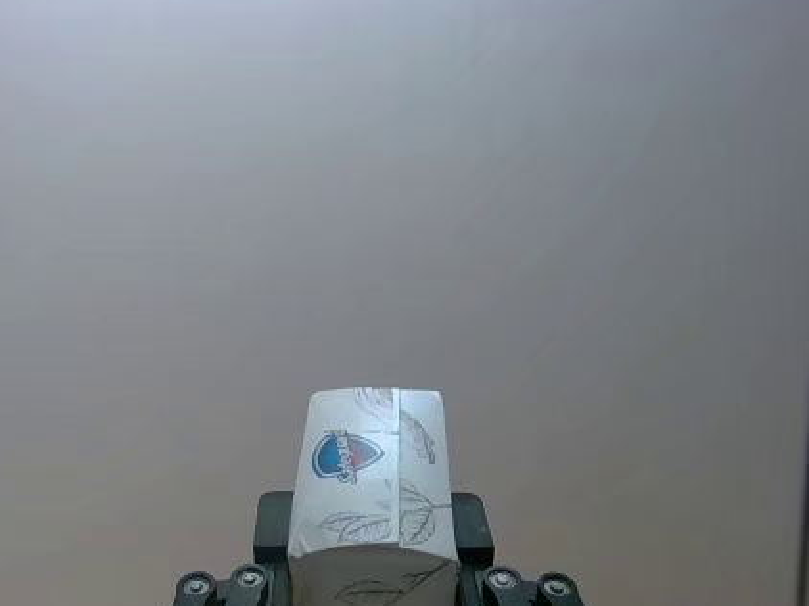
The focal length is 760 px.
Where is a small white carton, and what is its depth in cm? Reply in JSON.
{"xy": [370, 539], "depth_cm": 15.0}
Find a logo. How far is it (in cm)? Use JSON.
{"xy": [346, 453], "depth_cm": 16.7}
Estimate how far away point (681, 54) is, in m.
0.425
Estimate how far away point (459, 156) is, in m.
0.453
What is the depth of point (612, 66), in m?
0.434
